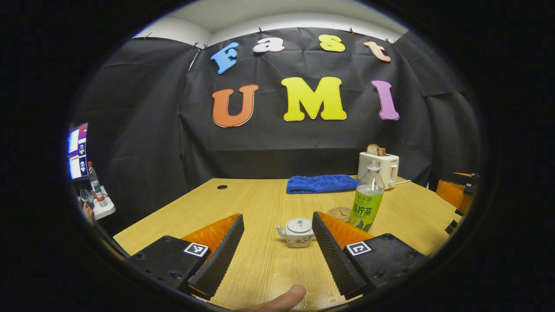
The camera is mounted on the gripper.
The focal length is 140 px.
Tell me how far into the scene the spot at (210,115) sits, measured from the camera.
~74 centimetres
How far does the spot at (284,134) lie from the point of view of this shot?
~70 centimetres
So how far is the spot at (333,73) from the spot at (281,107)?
~41 centimetres
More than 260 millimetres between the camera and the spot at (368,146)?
Yes
